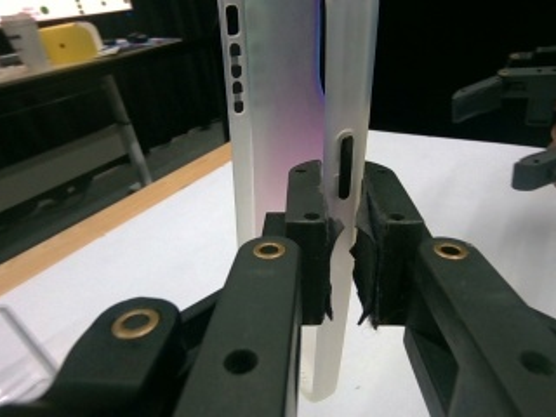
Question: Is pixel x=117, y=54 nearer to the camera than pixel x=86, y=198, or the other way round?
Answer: pixel x=117, y=54

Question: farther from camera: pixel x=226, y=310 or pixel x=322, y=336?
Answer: pixel x=322, y=336

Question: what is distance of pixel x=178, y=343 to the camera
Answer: 63mm

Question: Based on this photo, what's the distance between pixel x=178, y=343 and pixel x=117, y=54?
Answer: 1400mm

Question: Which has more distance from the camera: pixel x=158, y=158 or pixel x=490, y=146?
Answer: pixel x=158, y=158

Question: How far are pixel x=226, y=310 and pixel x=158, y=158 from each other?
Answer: 2414mm

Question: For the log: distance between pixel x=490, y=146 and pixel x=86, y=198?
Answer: 1989mm

